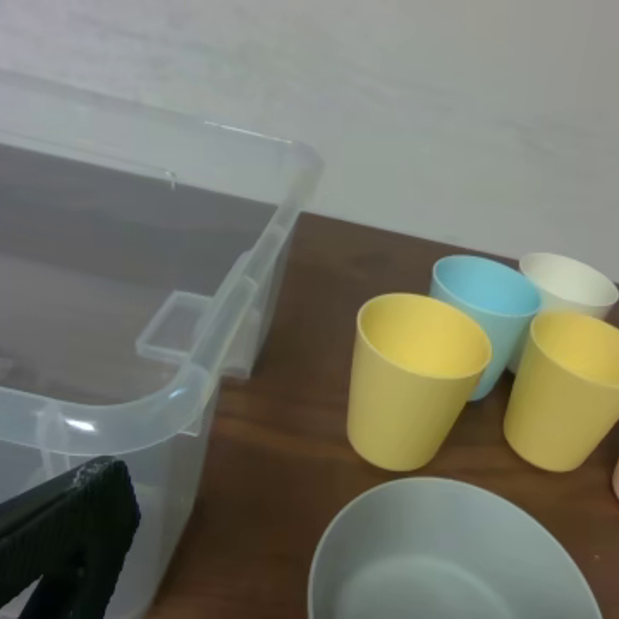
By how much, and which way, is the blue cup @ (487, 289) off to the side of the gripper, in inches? right: 3 inches
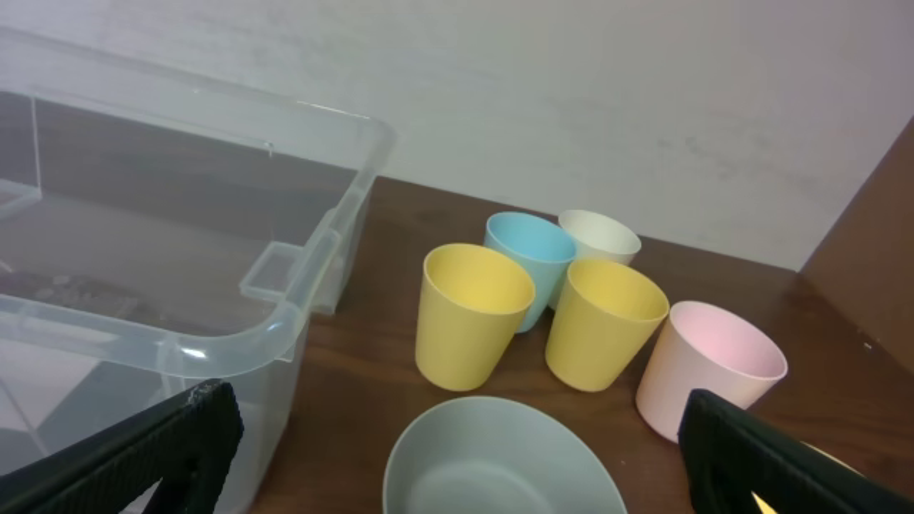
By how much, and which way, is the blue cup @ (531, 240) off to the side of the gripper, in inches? right: 3 inches
